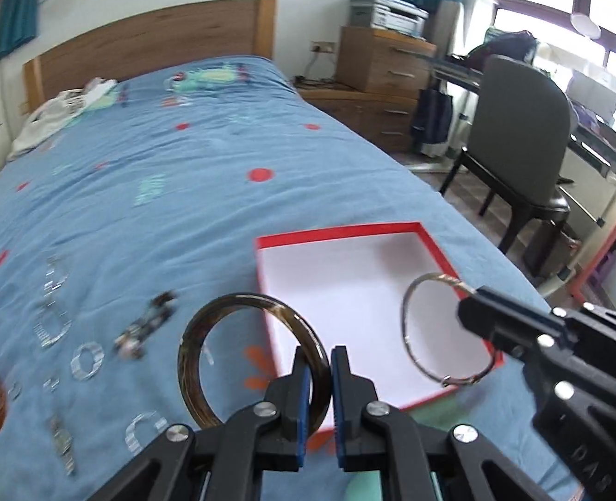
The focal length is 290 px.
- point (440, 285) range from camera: 30.5 cm
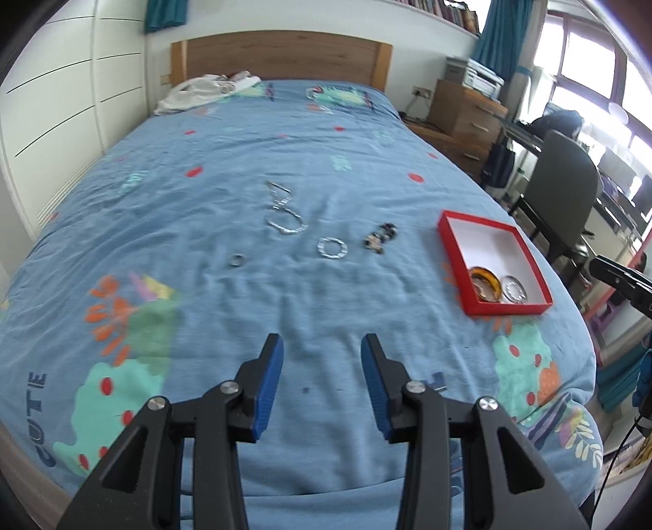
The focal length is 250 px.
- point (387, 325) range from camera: 29.2 cm
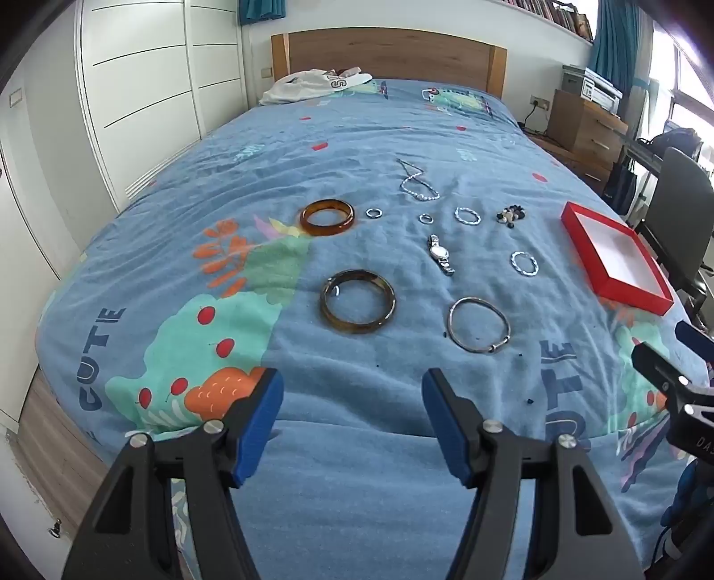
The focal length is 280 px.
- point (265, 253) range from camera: 31.8 cm
